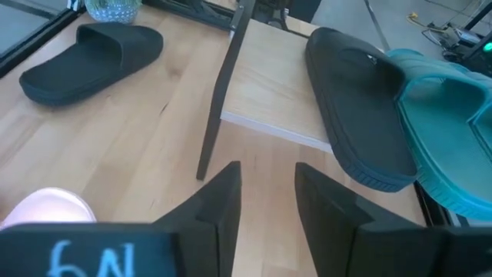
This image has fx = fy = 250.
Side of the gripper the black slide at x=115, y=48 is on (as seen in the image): left
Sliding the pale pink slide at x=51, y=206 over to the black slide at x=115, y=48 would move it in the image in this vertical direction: up.
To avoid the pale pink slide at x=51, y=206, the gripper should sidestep right.
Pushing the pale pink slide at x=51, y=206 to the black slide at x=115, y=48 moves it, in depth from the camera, farther
